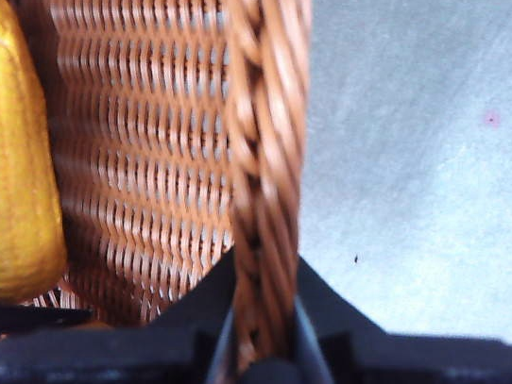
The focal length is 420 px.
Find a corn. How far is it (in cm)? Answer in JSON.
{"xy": [4, 141], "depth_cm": 18.0}
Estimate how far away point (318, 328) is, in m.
0.082
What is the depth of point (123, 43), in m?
0.182
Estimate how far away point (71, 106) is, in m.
0.202
